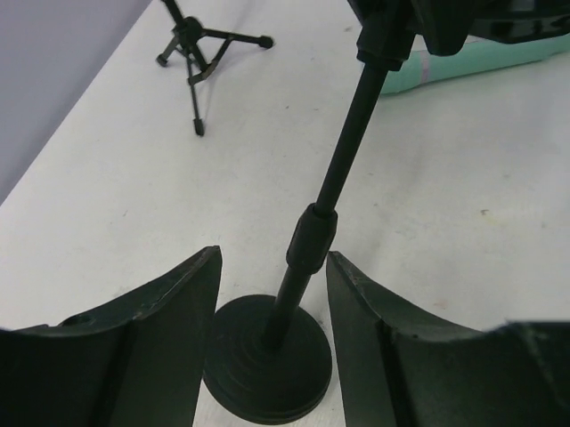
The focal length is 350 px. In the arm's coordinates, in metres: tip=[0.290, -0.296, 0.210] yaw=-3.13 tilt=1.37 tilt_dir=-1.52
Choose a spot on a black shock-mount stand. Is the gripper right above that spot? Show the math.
Black shock-mount stand: at (268, 369)
Where the gripper would land: (326, 333)
Gap right in the image ≈ -0.043 m
Gap up in the image ≈ -0.033 m
Image right, in the arm's axes = (cos(yaw), sin(yaw)) = (cos(-3.13), sin(-3.13)) = (-1.000, -0.012)
Image up, in the arm's axes = (-sin(yaw), cos(yaw)) = (0.012, -1.000)
Move = gap right * image right + gap up * image up = -0.043 * (-1.000, -0.012) + (-0.033) * (0.012, -1.000) = (0.043, 0.034) m
Target = tip + move = (0.290, -0.296) + (0.043, 0.034) = (0.333, -0.262) m
Length of the move = sqrt(0.043^2 + 0.034^2) = 0.055 m
Lined up (within 0.02 m)? 0.055 >= 0.02, so no
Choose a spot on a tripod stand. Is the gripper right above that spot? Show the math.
Tripod stand: at (189, 30)
Where the gripper would land: (326, 333)
Gap right in the image ≈ -0.142 m
Gap up in the image ≈ 0.347 m
Image right, in the arm's axes = (cos(yaw), sin(yaw)) = (cos(-3.13), sin(-3.13)) = (-1.000, -0.012)
Image up, in the arm's axes = (-sin(yaw), cos(yaw)) = (0.012, -1.000)
Move = gap right * image right + gap up * image up = -0.142 * (-1.000, -0.012) + 0.347 * (0.012, -1.000) = (0.146, -0.345) m
Target = tip + move = (0.290, -0.296) + (0.146, -0.345) = (0.436, -0.641) m
Length of the move = sqrt(0.146^2 + (-0.345)^2) = 0.375 m
Lined up (within 0.02 m)? 0.375 >= 0.02, so no
